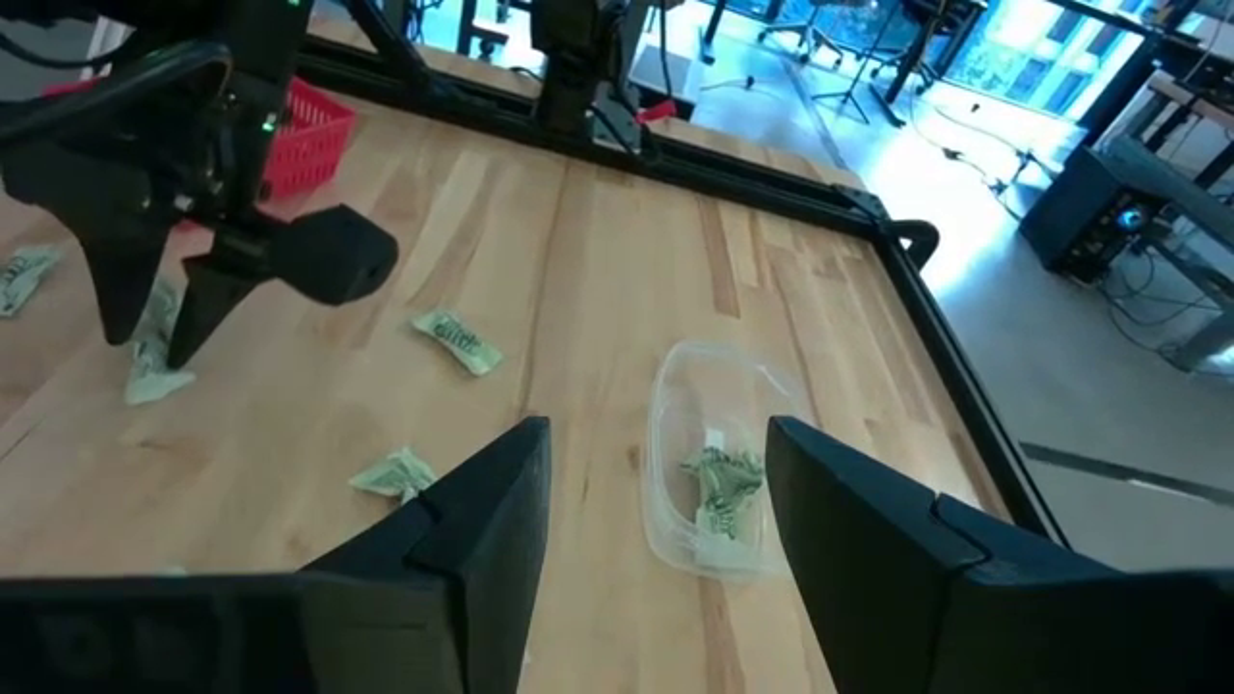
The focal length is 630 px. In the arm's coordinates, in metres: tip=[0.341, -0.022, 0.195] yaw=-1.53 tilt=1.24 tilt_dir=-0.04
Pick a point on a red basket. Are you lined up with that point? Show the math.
Red basket: pixel (311, 137)
Spot straight below the gripper: below the picture
Offset right in the picture ~ -0.200 m
Offset up in the picture ~ 0.363 m
Picture right, in the arm's axes = (cos(yaw), sin(yaw)) = (cos(-1.53), sin(-1.53)) = (0.041, -0.999)
Picture up, in the arm's axes = (-sin(yaw), cos(yaw)) = (0.999, 0.041)
Move = offset right * picture right + offset up * picture up = -0.200 * (0.041, -0.999) + 0.363 * (0.999, 0.041) = (0.354, 0.215) m
Goal = tip + move = (0.341, -0.022) + (0.354, 0.215) = (0.695, 0.193) m
Length of the move = sqrt(0.354**2 + 0.215**2) = 0.414 m
Lined up (within 0.02 m)? 0.414 >= 0.02, so no
